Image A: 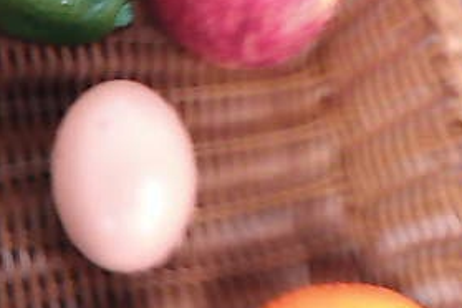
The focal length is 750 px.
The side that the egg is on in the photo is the left.
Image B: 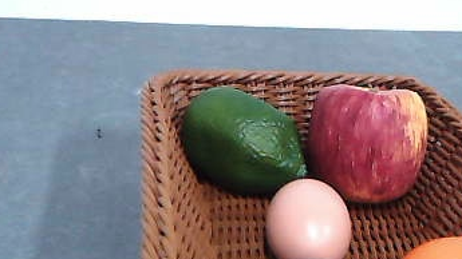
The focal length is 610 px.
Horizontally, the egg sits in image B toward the right.
